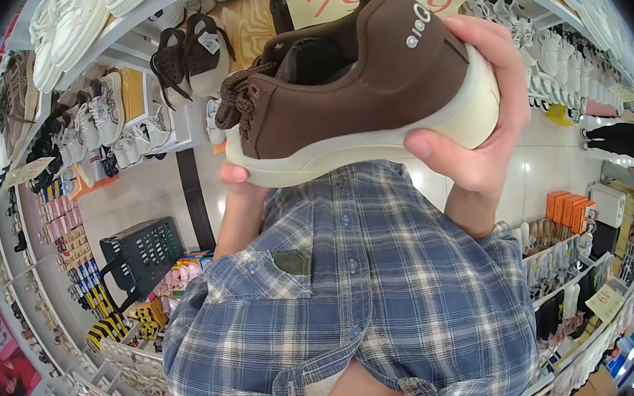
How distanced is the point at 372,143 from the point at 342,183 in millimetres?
199

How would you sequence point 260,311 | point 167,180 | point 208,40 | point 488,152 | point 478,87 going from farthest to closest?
point 167,180 > point 208,40 > point 260,311 > point 488,152 > point 478,87

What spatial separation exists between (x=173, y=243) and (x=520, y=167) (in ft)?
8.827

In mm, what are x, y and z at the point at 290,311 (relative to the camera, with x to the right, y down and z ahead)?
(-24, 101, 192)

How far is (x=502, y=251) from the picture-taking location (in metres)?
0.229

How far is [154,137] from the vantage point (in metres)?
0.832

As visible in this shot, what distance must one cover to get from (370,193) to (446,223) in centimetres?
11.8

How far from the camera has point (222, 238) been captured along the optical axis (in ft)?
1.157

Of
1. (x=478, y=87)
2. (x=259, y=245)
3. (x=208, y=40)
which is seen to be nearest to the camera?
(x=478, y=87)

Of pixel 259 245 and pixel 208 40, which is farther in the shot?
pixel 208 40

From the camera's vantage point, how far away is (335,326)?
0.577ft

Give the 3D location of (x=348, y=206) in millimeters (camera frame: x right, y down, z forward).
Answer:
(41, 11, 307)

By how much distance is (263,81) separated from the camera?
0.118 metres

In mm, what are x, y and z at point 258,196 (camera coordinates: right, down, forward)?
(-80, -2, 321)

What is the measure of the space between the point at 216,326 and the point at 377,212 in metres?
0.235

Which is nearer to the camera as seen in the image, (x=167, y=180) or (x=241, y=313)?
(x=241, y=313)

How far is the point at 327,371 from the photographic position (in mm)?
132

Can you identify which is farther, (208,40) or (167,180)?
(167,180)

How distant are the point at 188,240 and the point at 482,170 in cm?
188.1

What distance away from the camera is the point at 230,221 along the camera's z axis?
33.4cm

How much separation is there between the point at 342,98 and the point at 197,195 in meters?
1.649

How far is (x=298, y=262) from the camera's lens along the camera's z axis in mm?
223

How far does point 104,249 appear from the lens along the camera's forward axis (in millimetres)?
1105
